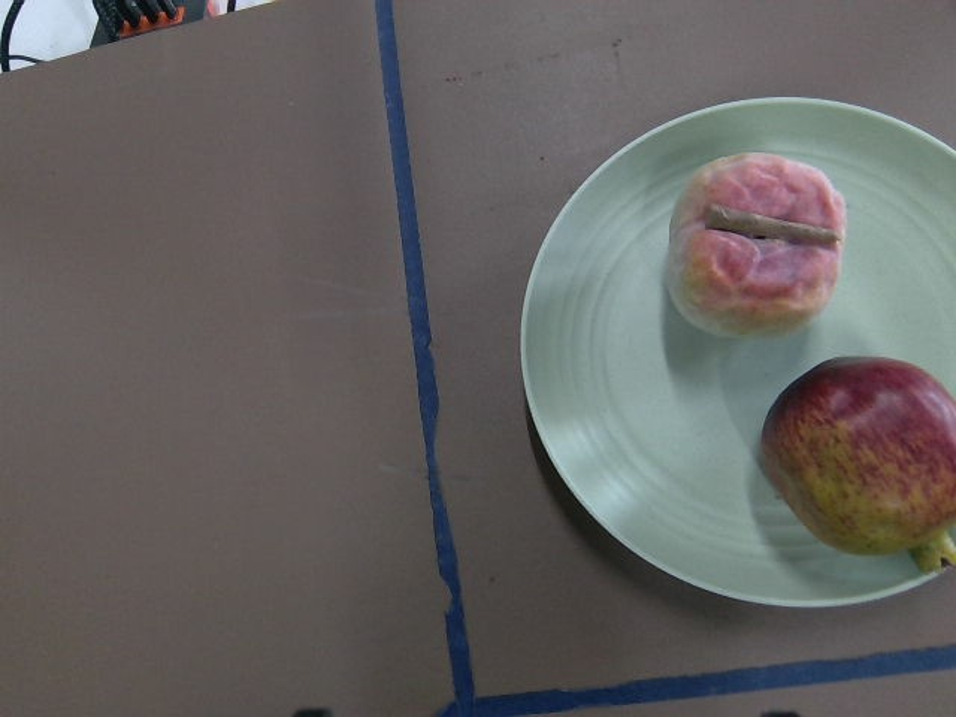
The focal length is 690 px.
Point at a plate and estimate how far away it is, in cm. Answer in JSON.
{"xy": [649, 407], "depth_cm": 33.8}
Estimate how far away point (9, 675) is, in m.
0.392
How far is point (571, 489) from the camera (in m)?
0.323
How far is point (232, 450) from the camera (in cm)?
38.7
